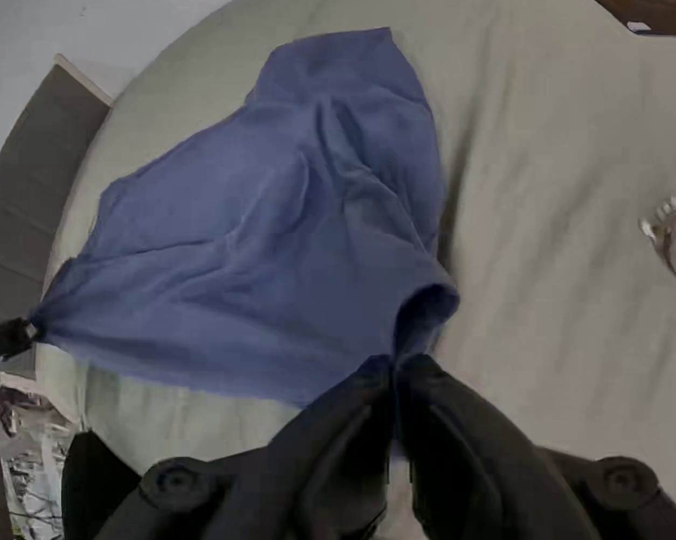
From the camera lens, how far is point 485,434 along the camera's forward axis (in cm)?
6.1

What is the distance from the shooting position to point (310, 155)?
0.25 m

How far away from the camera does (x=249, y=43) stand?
44.3 cm

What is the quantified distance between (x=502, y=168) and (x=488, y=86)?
0.09 meters

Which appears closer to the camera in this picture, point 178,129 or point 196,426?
point 196,426

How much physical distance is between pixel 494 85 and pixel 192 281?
328 millimetres

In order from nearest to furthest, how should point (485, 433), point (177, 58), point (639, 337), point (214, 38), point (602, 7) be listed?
point (485, 433) < point (639, 337) < point (602, 7) < point (214, 38) < point (177, 58)

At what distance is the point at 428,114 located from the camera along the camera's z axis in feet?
0.72

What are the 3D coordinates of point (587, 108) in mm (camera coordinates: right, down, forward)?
(194, -126, 161)

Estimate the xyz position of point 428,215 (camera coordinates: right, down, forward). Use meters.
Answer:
(0.061, -0.036, 0.197)

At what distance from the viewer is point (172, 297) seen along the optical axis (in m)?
0.28

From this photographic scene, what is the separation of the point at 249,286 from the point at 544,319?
21.9cm

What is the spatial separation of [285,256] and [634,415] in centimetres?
27.0

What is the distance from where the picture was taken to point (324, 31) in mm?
344

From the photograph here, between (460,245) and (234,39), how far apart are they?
0.62 m

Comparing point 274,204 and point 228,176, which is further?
point 228,176

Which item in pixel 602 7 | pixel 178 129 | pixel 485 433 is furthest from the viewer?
pixel 178 129

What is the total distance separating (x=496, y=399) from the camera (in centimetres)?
15.3

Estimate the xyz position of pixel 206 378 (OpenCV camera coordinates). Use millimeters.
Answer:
(-121, 98, 254)

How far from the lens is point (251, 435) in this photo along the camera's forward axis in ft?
0.75

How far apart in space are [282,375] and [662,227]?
29.1cm

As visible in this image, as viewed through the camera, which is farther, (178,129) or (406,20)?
(178,129)

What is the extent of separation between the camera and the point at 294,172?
24.9 cm
